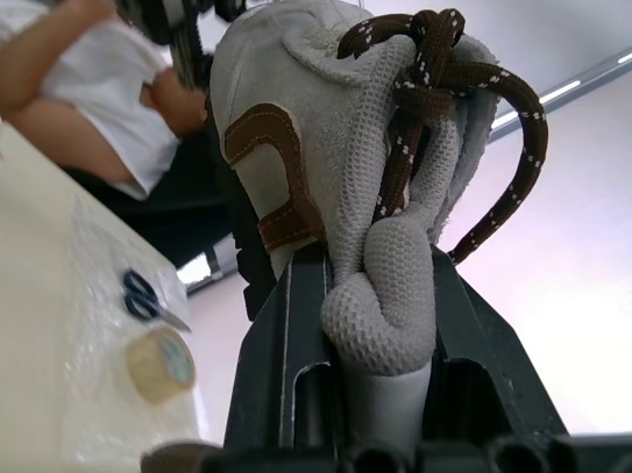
**Question:** Measure how far the point at (414, 409) and the point at (435, 65) are from each other. In cm, please. Round it. Digits only.
**Answer:** 5

**Question:** What's the distance to the point at (414, 409) from the camera position in cm? Round it. Digits only.
**Answer:** 6

**Question:** distance from camera to the point at (257, 186) in cm? Round it. Digits only.
**Answer:** 11

**Question:** I'd like the distance from the camera to the point at (353, 402). In cm, please. Round it. Digits only.
**Answer:** 6

**Question:** How far are the point at (423, 360) and the point at (353, 402) from each other in cm? Round it. Digits only.
**Answer:** 1

**Question:** Give an estimate of the distance between the point at (492, 329) and the point at (257, 186). In cm, please. Round it. Digits only.
**Answer:** 6

**Question:** The point at (149, 401) is how far from the camera in cm? Round it. Digits only.
**Answer:** 57

